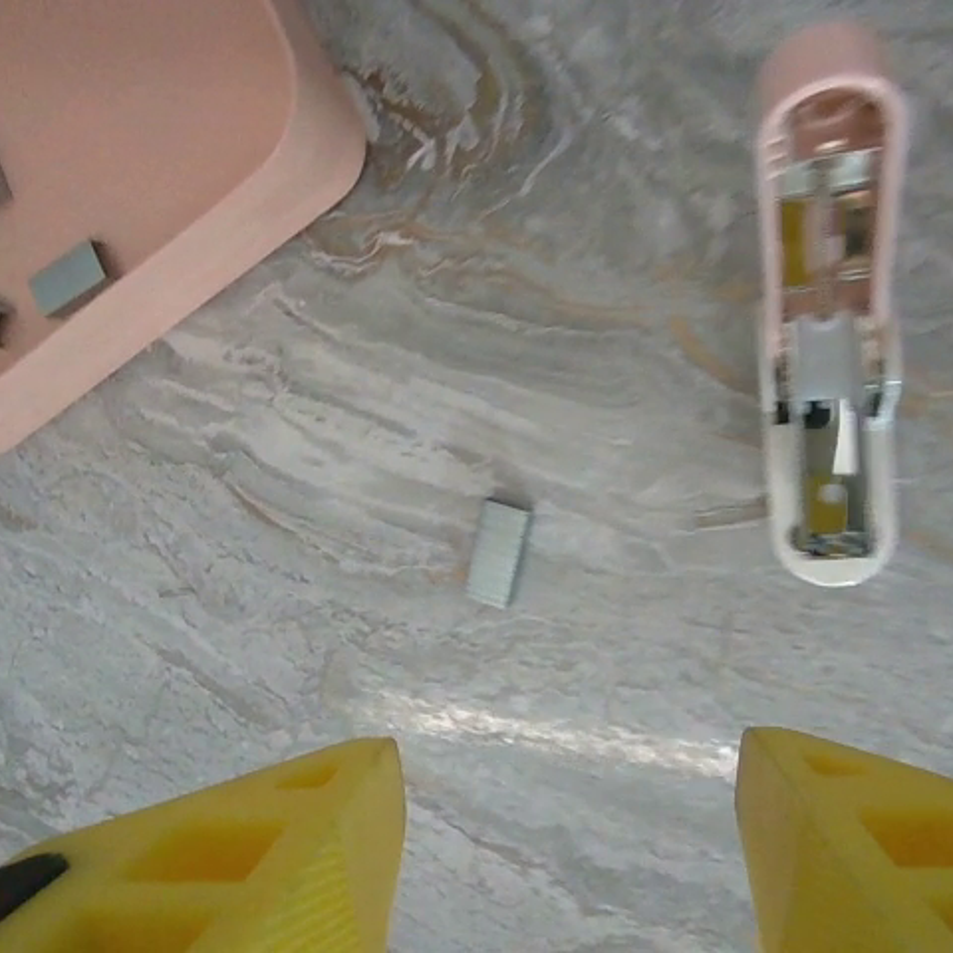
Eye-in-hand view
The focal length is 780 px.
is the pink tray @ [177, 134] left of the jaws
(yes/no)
yes
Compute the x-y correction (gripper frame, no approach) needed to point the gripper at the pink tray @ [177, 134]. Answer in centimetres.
10.9 centimetres to the left, 6.7 centimetres up
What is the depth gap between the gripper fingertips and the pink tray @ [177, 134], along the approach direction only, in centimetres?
16.9 centimetres
